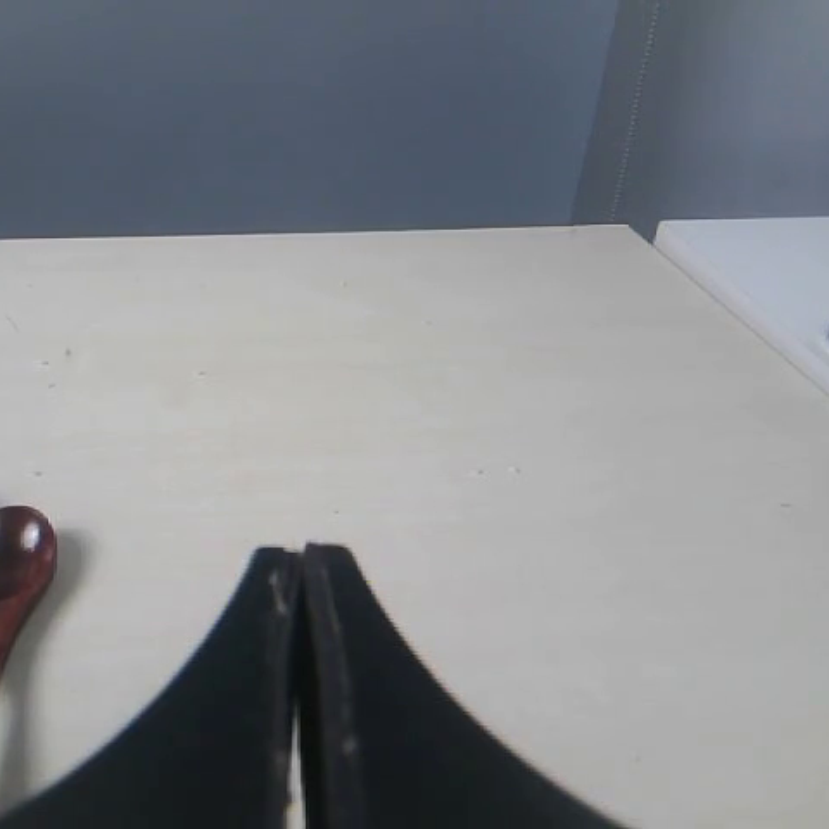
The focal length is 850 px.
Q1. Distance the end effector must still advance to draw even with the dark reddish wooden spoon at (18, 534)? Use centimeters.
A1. 21.6 centimeters

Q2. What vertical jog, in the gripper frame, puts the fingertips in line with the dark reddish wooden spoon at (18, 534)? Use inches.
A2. 4.6 inches down

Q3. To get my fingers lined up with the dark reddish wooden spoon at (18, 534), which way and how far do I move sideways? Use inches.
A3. 4.7 inches to the left

